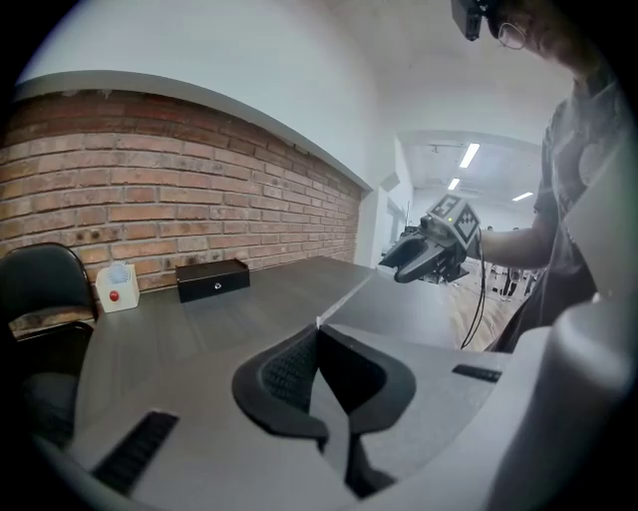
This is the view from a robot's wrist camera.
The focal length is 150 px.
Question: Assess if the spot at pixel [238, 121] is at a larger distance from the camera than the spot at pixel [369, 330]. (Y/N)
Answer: Y

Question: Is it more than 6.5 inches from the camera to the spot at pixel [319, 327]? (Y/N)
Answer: N

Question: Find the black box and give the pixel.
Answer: [212, 279]

